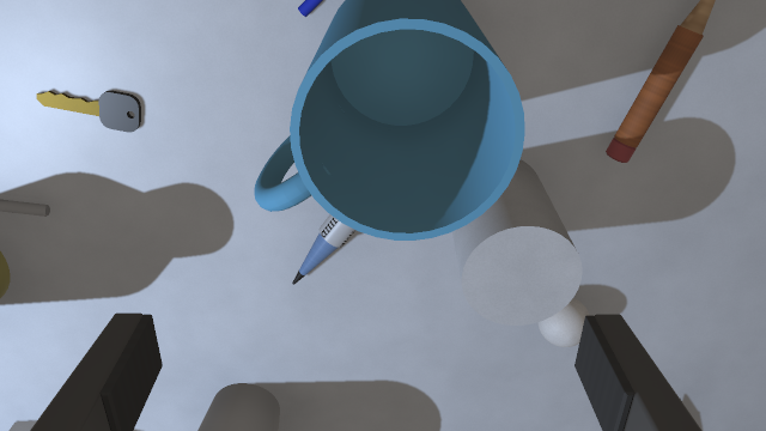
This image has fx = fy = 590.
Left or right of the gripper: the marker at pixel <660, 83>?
right
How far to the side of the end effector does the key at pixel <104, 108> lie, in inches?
left by 5.3 in
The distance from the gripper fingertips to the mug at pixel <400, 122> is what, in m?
0.195 m
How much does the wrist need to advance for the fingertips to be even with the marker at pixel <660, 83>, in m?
0.182 m
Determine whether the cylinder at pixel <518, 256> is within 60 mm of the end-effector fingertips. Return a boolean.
false
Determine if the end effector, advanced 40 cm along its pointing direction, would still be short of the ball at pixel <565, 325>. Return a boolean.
false
